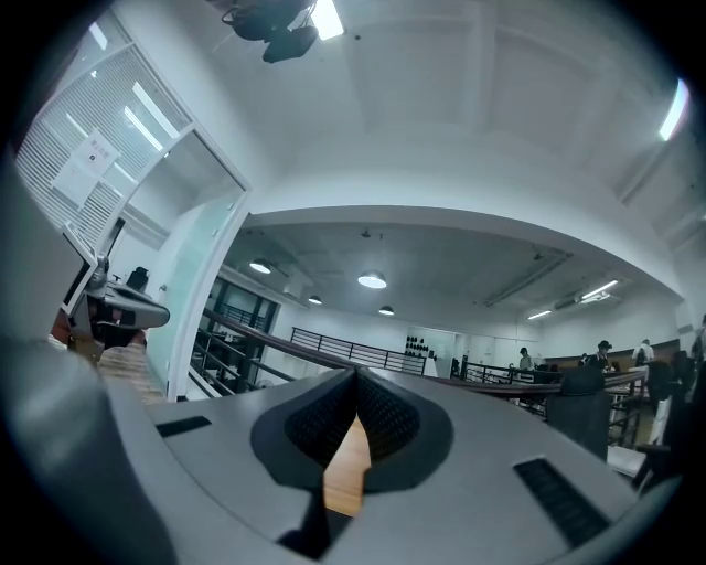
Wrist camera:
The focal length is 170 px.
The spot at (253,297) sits 573.1cm from the camera.
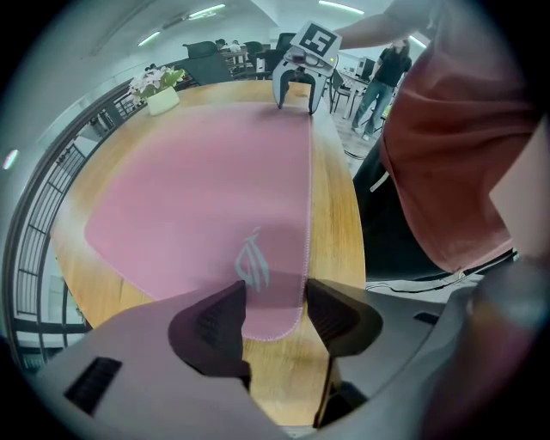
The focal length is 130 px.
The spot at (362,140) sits 160.8cm from the camera.
